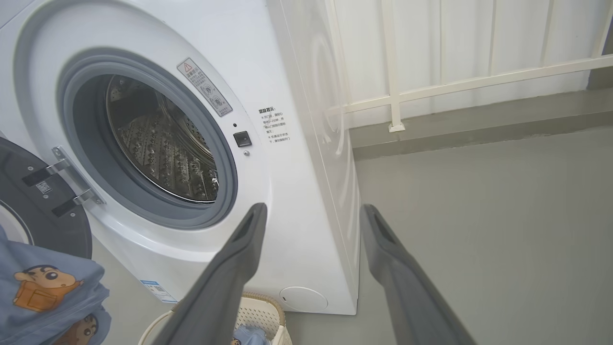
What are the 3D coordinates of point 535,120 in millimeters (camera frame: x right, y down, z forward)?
(905, -289, 891)

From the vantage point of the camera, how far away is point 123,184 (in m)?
0.497

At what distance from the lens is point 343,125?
63.1cm

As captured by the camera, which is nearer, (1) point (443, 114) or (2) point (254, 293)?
(2) point (254, 293)

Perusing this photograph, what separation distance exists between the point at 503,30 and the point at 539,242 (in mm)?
860

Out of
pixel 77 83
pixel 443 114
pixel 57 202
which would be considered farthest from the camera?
pixel 443 114

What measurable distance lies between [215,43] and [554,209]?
0.907 metres

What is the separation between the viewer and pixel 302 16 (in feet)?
1.080

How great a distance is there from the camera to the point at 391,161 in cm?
104.9

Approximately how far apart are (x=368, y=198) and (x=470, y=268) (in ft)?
1.320

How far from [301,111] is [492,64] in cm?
111.0

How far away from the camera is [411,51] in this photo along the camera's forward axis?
101.2cm

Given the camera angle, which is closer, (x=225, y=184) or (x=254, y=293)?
(x=225, y=184)

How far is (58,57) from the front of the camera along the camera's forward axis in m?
0.324

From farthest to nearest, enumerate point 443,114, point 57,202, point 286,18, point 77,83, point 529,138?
point 443,114, point 529,138, point 57,202, point 77,83, point 286,18

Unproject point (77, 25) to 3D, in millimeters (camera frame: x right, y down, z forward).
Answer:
(-309, -225, 290)

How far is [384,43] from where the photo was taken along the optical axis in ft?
3.306

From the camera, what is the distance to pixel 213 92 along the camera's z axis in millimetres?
312

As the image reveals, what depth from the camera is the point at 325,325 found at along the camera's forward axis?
1.823 ft

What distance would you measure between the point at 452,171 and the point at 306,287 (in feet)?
2.403

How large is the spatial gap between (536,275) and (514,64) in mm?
924

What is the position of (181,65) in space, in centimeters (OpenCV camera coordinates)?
(-16.4, -16.6, 29.9)

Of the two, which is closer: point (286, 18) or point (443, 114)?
point (286, 18)
